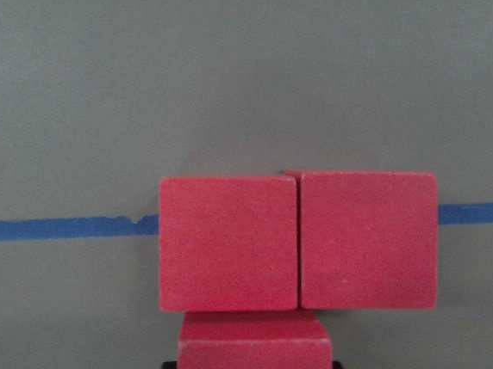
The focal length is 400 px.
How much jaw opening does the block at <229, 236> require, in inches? 2.0 in
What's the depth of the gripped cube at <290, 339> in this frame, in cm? 13.4 cm
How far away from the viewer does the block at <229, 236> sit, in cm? 14.7 cm
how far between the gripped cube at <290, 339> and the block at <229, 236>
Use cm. 4.0 cm
